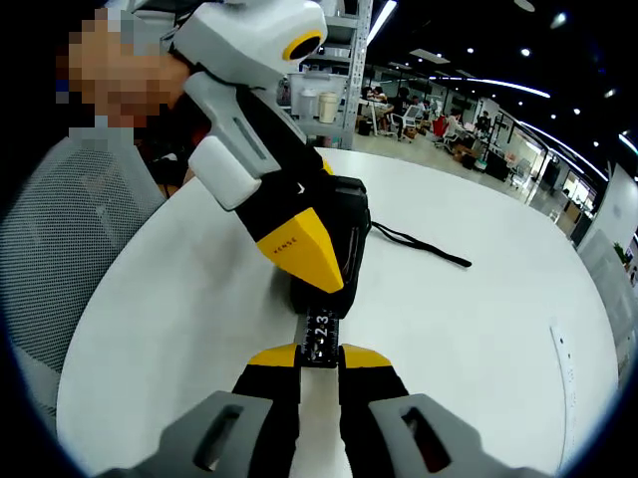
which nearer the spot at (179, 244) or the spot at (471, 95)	the spot at (179, 244)
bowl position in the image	no bowl in this image
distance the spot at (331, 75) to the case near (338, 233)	107 cm
